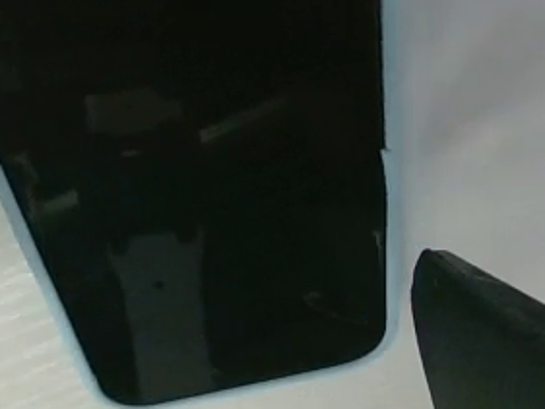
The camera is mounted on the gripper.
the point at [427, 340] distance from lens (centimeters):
14
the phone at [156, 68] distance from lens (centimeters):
13
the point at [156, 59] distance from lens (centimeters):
13
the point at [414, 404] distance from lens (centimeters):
23
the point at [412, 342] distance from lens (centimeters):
21
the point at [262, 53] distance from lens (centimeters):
13
